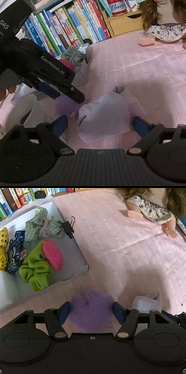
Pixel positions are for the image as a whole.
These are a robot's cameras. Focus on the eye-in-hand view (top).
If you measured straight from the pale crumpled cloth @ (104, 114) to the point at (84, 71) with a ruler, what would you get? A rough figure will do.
Approx. 19 centimeters

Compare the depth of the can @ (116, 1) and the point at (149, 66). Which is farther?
The can @ (116, 1)

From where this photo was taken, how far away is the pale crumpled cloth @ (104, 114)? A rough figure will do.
Approx. 13 centimeters

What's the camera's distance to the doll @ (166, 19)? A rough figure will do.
Approx. 25 centimeters

